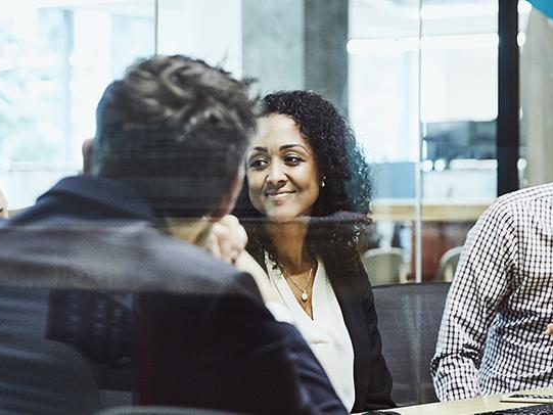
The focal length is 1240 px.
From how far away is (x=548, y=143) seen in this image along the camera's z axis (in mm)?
3561

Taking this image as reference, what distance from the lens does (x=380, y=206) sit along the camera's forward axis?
3.29 meters

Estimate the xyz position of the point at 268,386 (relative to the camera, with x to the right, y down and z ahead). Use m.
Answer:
(-0.01, 0.20, 1.37)

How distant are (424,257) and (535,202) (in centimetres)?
119

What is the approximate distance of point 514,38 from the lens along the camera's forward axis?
354 cm

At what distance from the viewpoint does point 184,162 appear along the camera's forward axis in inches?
70.8

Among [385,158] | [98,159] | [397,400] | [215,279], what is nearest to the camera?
[215,279]

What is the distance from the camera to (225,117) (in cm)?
178

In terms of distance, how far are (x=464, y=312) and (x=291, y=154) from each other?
0.50 m

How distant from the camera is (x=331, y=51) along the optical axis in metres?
2.90

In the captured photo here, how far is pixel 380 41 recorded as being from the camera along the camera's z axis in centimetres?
367

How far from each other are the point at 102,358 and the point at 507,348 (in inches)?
39.9

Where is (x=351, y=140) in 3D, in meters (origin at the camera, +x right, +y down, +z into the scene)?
(0.16, -0.15, 2.71)

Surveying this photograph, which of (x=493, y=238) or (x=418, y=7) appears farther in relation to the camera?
(x=418, y=7)

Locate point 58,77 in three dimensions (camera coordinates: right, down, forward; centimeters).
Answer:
(-35, -21, 202)

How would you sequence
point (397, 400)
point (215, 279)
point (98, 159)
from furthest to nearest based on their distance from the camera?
1. point (397, 400)
2. point (98, 159)
3. point (215, 279)

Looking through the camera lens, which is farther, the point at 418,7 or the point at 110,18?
the point at 418,7

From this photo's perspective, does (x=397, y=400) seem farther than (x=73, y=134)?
Yes

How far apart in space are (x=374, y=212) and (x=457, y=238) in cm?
59

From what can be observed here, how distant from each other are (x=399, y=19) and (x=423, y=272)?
0.76m

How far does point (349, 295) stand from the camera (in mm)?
2342

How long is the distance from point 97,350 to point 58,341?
7 cm

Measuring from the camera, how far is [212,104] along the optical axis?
69.0 inches
